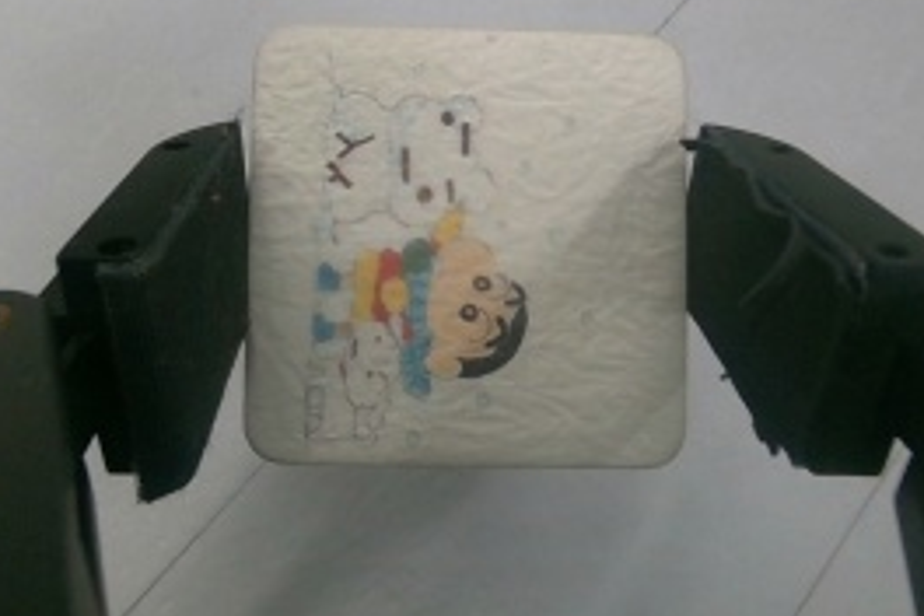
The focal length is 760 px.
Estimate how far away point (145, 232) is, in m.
0.08
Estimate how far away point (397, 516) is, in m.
0.14
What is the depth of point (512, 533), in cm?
14.0
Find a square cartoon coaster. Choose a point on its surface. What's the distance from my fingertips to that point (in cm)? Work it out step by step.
Where the fingertips would meet: pixel (450, 219), depth ≈ 10.8 cm
Square cartoon coaster: pixel (463, 341), depth ≈ 10.1 cm
Ahead = object depth − fingertip depth = 10.1 − 10.8 = -0.7 cm
Right of the fingertips ≈ 0.1 cm
Down from the fingertips ≈ 1.6 cm
Total distance = √(ahead² + right² + down²) = √((-0.7)² + 0.1² + 1.6²) = 1.7 cm
